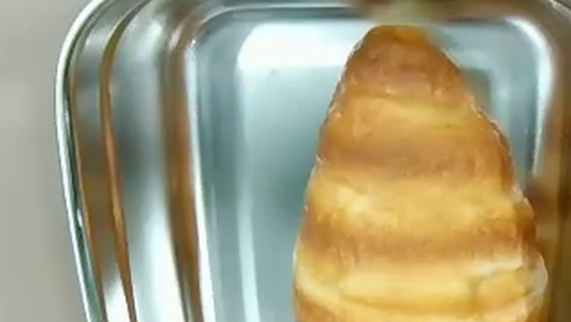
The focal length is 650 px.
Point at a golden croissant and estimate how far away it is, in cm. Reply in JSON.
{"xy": [421, 277], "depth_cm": 14.9}
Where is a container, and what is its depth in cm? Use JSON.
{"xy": [202, 67], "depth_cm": 17.6}
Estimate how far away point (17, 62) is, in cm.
18.9
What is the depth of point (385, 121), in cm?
14.9
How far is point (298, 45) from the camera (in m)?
0.176
